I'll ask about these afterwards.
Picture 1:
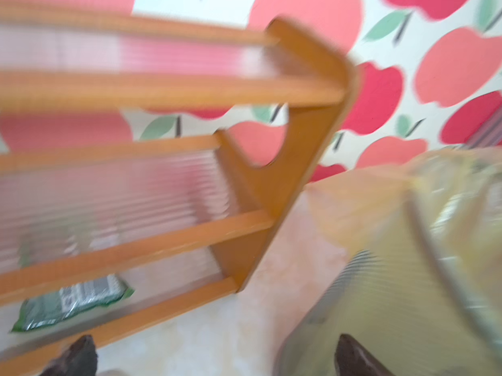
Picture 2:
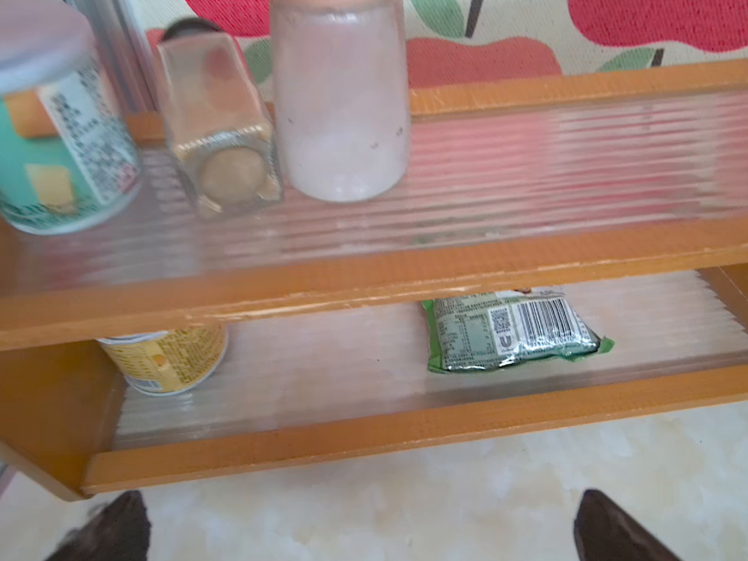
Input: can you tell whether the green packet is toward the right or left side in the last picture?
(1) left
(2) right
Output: 2
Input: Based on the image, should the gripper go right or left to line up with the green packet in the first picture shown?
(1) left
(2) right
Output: 1
